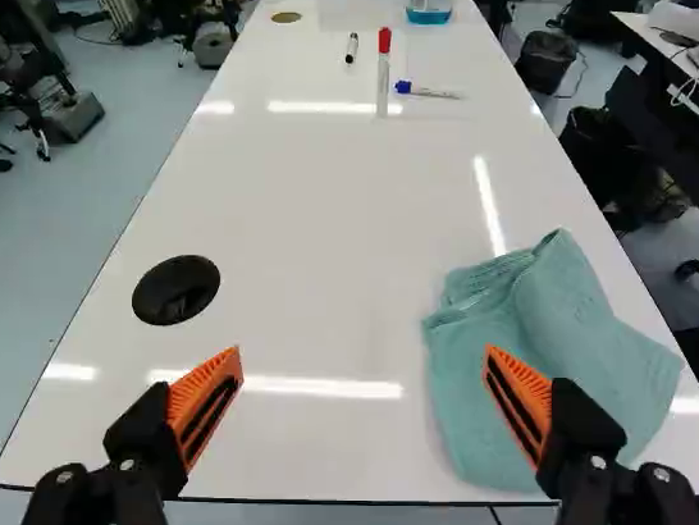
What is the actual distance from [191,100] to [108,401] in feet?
7.870

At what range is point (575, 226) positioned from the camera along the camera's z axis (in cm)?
37.1

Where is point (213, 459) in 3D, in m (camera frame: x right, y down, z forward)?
(-0.108, 0.155, 0.231)

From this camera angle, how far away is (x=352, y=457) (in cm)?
22.7

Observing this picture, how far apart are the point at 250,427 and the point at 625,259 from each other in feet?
1.422

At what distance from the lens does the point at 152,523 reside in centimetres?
8.3

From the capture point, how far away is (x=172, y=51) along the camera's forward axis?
8.872 ft

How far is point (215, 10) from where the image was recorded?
259.0 cm

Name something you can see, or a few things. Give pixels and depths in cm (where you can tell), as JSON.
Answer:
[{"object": "white tabletop", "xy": [321, 237], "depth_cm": 37.1}, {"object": "green towel", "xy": [539, 364]}, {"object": "red-capped marker", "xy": [384, 77], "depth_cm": 49.5}, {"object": "black cable grommet", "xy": [178, 290]}]

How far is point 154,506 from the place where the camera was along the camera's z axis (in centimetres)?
8.8

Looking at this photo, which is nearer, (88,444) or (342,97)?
(88,444)

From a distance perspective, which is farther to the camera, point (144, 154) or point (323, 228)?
point (144, 154)

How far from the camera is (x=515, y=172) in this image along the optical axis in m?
0.437

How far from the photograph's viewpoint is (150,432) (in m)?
0.104

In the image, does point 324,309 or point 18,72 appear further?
point 18,72

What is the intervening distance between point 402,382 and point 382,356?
29mm

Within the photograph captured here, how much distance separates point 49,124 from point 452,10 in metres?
2.206

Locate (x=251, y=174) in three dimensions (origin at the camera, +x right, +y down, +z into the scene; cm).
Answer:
(-13.8, -12.2, 44.8)
